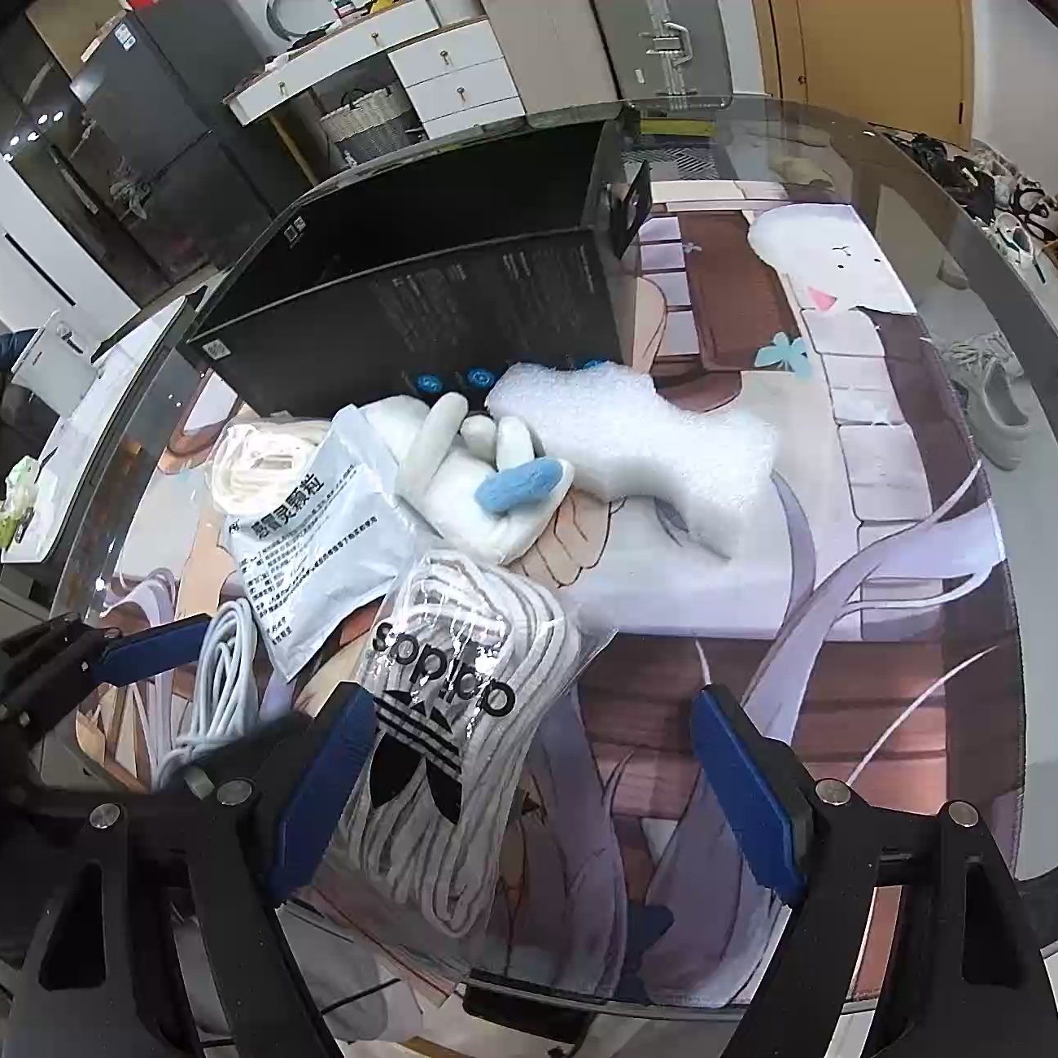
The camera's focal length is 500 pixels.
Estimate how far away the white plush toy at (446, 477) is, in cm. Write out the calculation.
Real size ≈ 3.5 cm
Opposite edges: (417, 510), (494, 423)
Apparent size = √((494 - 417)² + (510 - 423)²) = 116 px
Depth = focal length × real size / apparent size = 500 × 3.5 / 116 = 15.1 cm
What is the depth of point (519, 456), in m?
0.148
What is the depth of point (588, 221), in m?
0.112
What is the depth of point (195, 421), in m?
0.268
